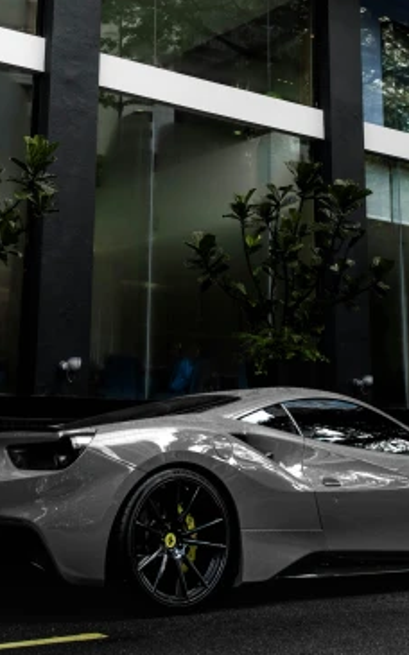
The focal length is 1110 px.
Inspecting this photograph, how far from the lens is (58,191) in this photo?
39.9 ft

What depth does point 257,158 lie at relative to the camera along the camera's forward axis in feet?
49.6

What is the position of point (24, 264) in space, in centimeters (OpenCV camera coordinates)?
(-202, -71, 1245)

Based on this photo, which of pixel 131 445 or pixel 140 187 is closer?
pixel 131 445

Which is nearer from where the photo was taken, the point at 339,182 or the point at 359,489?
the point at 359,489

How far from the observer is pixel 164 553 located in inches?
239

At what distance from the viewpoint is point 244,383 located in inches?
559

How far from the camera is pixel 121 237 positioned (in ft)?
43.6

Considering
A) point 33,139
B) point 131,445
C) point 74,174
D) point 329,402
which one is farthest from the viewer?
point 74,174

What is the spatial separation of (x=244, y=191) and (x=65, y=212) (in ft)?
10.7

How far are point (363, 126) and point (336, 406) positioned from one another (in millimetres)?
9533

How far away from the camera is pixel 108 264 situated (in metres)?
13.2

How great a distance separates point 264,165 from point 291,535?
30.7ft

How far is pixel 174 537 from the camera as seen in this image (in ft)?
20.1

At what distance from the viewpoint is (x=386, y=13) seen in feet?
56.8

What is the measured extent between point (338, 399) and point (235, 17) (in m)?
9.10

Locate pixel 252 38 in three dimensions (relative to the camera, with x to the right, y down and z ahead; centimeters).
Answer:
(67, -409, 1535)

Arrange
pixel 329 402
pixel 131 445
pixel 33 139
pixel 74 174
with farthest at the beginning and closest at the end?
pixel 74 174 > pixel 33 139 > pixel 329 402 > pixel 131 445

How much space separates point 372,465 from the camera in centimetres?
708

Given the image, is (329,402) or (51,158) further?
(51,158)

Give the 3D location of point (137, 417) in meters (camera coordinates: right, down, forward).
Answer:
(-0.39, 0.51, 6.58)

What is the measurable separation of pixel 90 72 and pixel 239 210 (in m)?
2.43

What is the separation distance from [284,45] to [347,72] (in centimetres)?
104
